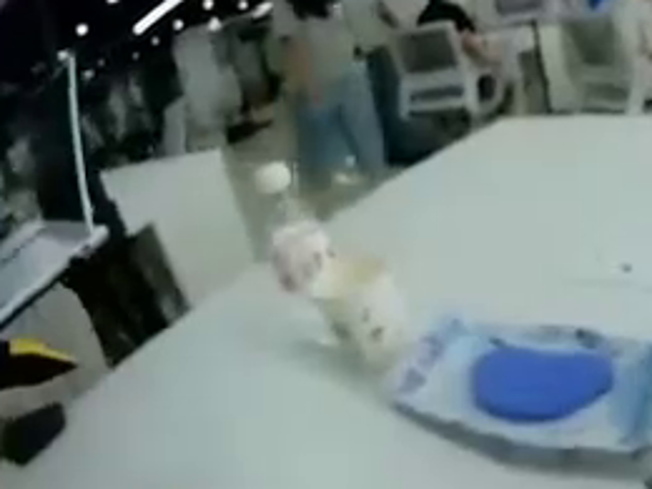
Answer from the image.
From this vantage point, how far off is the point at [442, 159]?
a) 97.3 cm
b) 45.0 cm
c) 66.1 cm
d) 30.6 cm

a

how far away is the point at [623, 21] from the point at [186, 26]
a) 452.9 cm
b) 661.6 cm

a

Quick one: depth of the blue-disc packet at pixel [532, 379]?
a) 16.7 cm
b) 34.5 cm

b

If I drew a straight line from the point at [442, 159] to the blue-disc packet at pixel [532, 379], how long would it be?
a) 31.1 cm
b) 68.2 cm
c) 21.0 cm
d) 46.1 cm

b

